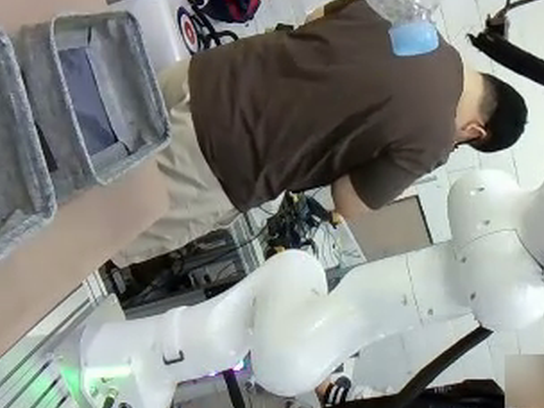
Depth difference? the spot at pixel (344, 86) vs. the spot at pixel (2, 52). Answer: ~59.2 cm.
Depth difference? the spot at pixel (147, 292) vs. the spot at pixel (414, 281). Answer: ~159.4 cm.
Depth difference? the spot at pixel (258, 242) vs. the spot at pixel (403, 289). Answer: ~126.5 cm.
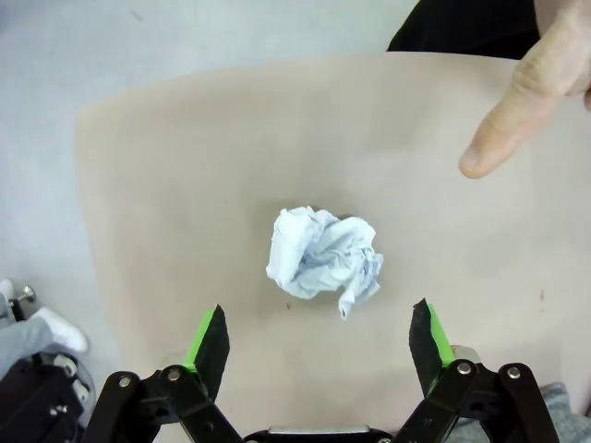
Depth difference? the spot at pixel (94, 16) vs. the spot at pixel (428, 174). Answer: ~73.1 cm.
Depth difference? the spot at pixel (79, 414) vs. the spot at pixel (141, 27). Answer: ~14.5 cm.
